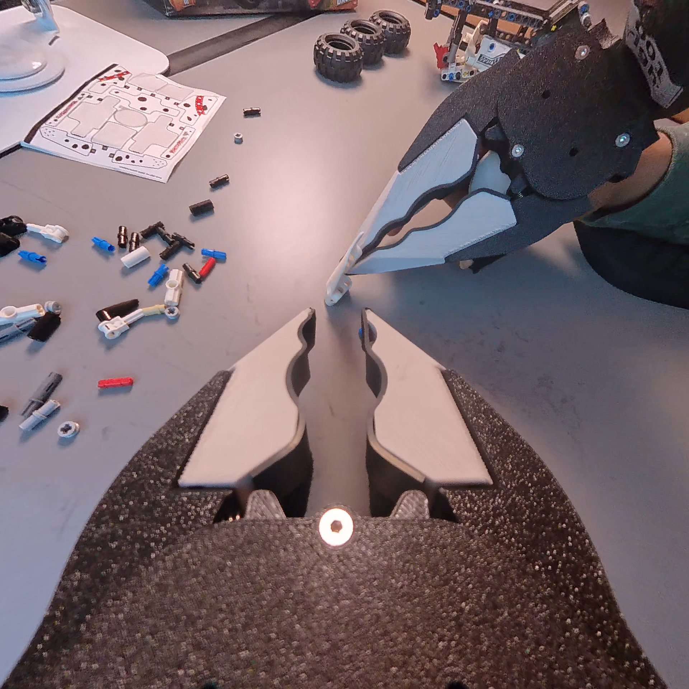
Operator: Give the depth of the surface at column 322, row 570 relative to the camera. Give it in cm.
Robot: About 4.7 centimeters.
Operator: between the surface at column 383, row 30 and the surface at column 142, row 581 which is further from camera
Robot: The surface at column 383, row 30.
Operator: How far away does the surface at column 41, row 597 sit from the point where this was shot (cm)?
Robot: About 11.9 centimeters.
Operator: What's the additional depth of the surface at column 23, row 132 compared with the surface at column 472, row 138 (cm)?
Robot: About 6.5 centimeters.
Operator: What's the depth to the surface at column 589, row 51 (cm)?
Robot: About 13.3 centimeters.
